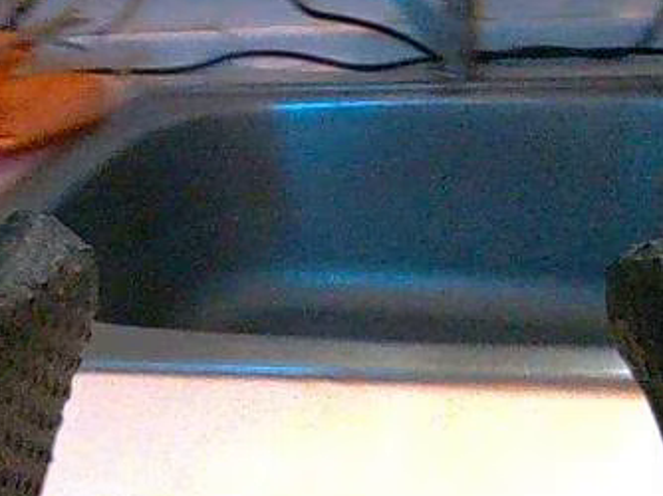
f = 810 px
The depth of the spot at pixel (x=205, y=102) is 24.2 inches.
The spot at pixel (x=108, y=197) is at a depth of 20.0 inches.
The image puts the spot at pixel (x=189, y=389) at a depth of 10.0 inches.
